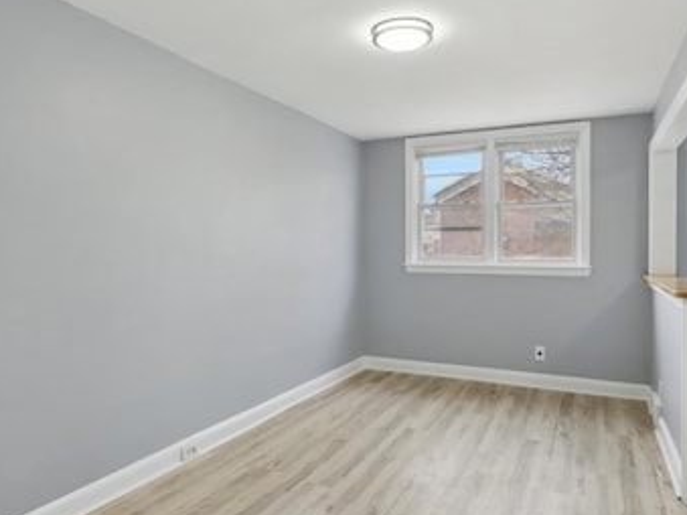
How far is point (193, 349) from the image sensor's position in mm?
3176

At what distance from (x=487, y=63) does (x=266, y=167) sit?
175 centimetres

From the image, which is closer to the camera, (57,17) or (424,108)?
(57,17)

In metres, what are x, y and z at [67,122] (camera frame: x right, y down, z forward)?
(-1.33, -0.66, 2.41)

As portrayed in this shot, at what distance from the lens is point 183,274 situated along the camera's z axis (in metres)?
3.10

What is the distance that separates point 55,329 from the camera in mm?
2379

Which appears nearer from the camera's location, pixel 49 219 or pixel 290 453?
pixel 49 219

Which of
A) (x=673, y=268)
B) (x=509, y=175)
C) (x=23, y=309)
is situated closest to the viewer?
(x=23, y=309)

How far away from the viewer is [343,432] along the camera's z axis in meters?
3.59

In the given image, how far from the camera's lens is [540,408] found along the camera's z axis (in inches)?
162

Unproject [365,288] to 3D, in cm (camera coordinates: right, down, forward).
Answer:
(25, 33, 547)

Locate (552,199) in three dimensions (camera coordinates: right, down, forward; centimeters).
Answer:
(199, -56, 472)

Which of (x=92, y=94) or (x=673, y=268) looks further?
(x=673, y=268)

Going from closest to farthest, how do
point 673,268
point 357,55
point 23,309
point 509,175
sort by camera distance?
point 23,309 < point 357,55 < point 673,268 < point 509,175

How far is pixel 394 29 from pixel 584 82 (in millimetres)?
1678

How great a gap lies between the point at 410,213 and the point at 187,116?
2755 mm

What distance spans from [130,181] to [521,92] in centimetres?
280

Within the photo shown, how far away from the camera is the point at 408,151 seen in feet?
17.1

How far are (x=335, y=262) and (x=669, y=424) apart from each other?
2.93m

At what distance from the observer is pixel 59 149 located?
7.81ft

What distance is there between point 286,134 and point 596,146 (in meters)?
2.76

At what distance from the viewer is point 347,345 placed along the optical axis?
513cm

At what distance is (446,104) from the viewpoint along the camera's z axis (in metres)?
4.04
